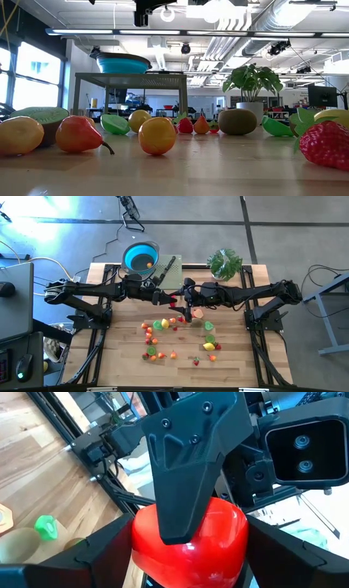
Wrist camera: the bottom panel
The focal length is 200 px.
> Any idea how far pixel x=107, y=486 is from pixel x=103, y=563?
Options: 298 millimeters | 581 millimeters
581 millimeters
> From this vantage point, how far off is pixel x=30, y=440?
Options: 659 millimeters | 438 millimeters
438 millimeters
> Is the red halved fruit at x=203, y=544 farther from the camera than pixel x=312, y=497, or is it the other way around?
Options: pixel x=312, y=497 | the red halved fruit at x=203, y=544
pixel x=312, y=497
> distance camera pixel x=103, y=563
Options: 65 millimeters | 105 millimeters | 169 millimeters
65 millimeters
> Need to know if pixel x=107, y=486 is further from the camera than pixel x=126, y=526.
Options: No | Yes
Yes
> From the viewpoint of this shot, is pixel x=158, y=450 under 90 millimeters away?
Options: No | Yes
No
